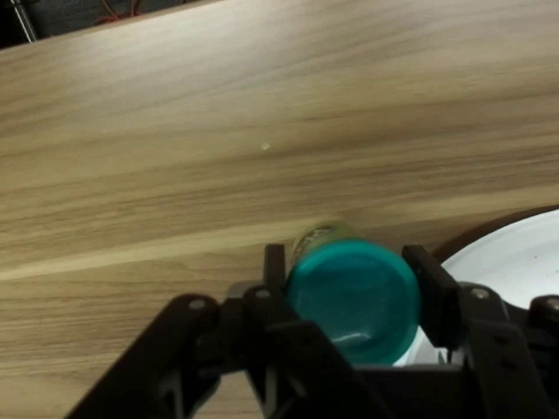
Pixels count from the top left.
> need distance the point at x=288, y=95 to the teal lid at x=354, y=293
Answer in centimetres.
It comes to 11.2 centimetres.
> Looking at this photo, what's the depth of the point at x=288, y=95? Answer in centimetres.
I'd estimate 21.9 centimetres.
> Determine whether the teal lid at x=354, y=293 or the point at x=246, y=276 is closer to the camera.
The teal lid at x=354, y=293 is in front.
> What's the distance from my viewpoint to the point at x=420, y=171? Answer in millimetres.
Its depth is about 226 millimetres.
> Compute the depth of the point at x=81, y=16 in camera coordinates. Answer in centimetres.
129.3 centimetres, roughly.
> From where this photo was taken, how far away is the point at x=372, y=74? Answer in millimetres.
The point at x=372, y=74 sits about 212 millimetres away.
